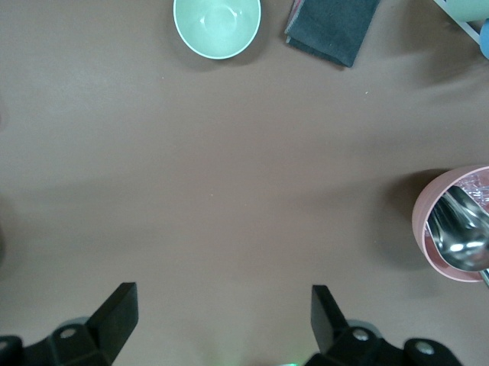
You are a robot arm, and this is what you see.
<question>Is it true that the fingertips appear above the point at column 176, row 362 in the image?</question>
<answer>Yes.</answer>
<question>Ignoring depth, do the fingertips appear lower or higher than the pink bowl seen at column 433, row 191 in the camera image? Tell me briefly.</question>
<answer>The fingertips are lower in the camera image.</answer>
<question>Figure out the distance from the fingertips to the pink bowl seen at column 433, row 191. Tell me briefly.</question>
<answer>43.9 cm in a straight line.</answer>
